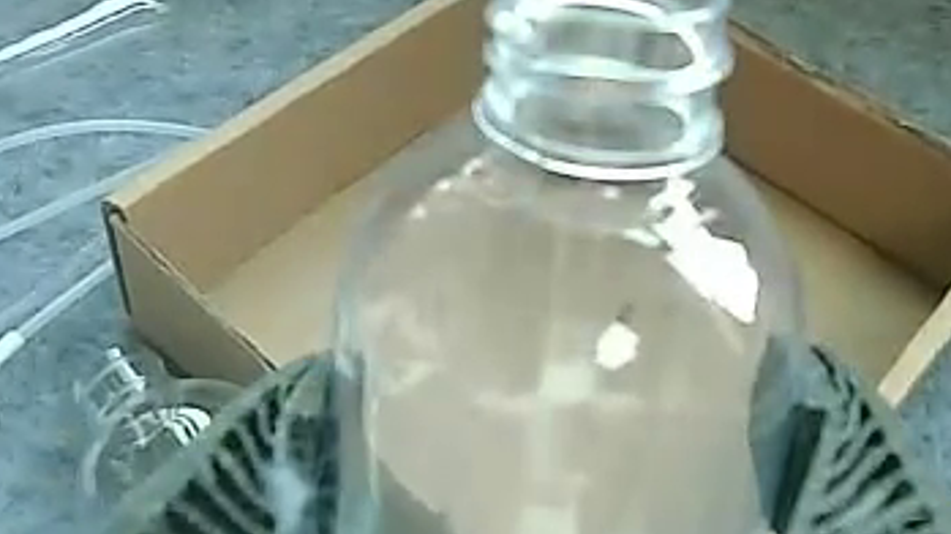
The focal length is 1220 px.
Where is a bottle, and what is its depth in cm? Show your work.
Pixel: (568, 311)
Edge pixels: (335, 365), (765, 377)
Span in pixels = √((765 - 335)² + (377 - 365)²) = 430 px
Actual span ≈ 4.1 cm
Depth = focal length × actual span / span in pixels = 1220 × 4.1 / 430 = 11.6 cm
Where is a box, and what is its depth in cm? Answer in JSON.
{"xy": [227, 235], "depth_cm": 29.1}
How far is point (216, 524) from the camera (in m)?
0.100
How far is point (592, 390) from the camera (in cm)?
10.8
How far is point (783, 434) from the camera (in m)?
0.116
